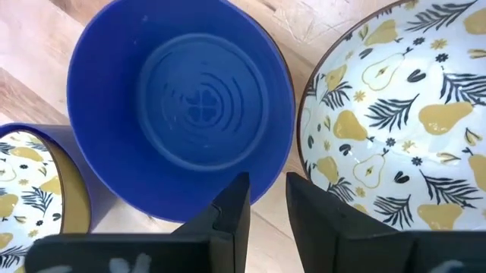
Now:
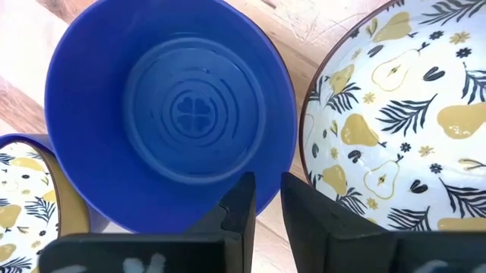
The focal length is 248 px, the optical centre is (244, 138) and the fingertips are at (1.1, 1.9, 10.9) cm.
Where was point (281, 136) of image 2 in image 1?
[281, 127]
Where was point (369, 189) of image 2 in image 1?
[358, 179]
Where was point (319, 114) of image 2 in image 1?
[315, 108]
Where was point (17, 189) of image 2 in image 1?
[14, 179]
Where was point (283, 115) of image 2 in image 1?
[283, 109]
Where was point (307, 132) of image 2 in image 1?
[304, 124]
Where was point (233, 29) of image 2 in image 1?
[240, 29]
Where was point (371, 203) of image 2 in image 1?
[360, 191]
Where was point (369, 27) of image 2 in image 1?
[361, 32]
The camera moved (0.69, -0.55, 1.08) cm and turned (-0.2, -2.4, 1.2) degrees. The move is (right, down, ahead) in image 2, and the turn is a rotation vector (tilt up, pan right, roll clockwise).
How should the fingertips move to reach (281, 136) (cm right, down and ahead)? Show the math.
Same point in image 1: (281, 127)
Lens distortion: small
With the camera's turn undone = (281, 127) rotated by (0.2, 2.4, -1.2) degrees = (291, 125)
Parallax in y = 125 - 136 = -11 px
Pixels from centre = 125 - 138 = -13 px
Depth = (focal length * move down - pixels from centre * move ahead) / parallax = (248 * (-0.55) - (-13) * 1.08) / (-11) = (-136.4 - (-14.04)) / (-11) = -122.36 / (-11) = 11.1 cm
Right of the camera = (x - centre x) * depth / focal length = (281 - 244) * 11.1 / 248 = 1.7 cm
Down from the camera = (y - centre y) * depth / focal length = (136 - 138) * 11.1 / 248 = -0.1 cm
From the fingertips = (right, down, depth) - fingertips = (1.7, -0.1, 11.1) - (1.1, 1.9, 10.9) = (0.6, -2.0, 0.2) cm
Between the fingers? maybe
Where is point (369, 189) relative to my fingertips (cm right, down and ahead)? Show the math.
Same point in image 1: (358, 179)
Lens distortion: small
With the camera's turn undone = (358, 179) rotated by (0.2, 2.4, -1.2) degrees = (372, 176)
Parallax in y = 176 - 189 = -13 px
Pixels from centre = 176 - 138 = 38 px
Depth = (focal length * move down - pixels from centre * move ahead) / parallax = (248 * (-0.55) - 38 * 1.08) / (-13) = (-136.4 - 41.04) / (-13) = -177.44 / (-13) = 13.6 cm
Right of the camera = (x - centre x) * depth / focal length = (369 - 244) * 13.6 / 248 = 6.9 cm
Down from the camera = (y - centre y) * depth / focal length = (189 - 138) * 13.6 / 248 = 2.8 cm
From the fingertips = (right, down, depth) - fingertips = (6.9, 2.8, 13.6) - (1.1, 1.9, 10.9) = (5.8, 0.9, 2.7) cm
Between the fingers? no
